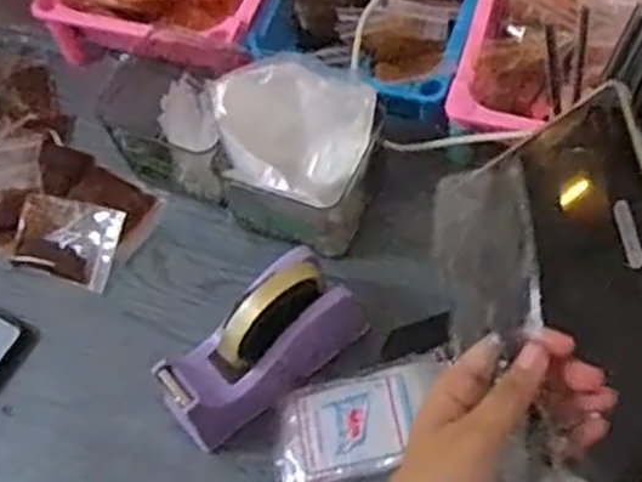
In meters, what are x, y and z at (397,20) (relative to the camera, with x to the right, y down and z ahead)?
(0.071, -0.198, 0.731)

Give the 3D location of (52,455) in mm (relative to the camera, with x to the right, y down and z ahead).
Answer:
(-209, 170, 643)

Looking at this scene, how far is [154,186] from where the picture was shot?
0.737 m

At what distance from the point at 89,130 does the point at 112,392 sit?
0.261 m

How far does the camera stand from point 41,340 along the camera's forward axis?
2.237 ft

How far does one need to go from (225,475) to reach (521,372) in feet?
1.137

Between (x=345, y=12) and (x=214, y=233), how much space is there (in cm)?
24.1

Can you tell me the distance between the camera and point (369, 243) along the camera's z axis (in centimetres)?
68.1

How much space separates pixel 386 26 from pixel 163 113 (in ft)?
0.730

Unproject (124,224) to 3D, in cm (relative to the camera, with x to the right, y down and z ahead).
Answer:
(-16.6, -1.3, 70.7)

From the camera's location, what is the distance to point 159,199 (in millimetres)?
732

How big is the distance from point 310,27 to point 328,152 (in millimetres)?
191

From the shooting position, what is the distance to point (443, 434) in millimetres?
341

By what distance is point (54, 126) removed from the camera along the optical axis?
77.9cm

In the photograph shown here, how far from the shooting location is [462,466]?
1.088 feet

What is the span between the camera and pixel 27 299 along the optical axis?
0.712m

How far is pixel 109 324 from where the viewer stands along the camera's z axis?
2.238 ft
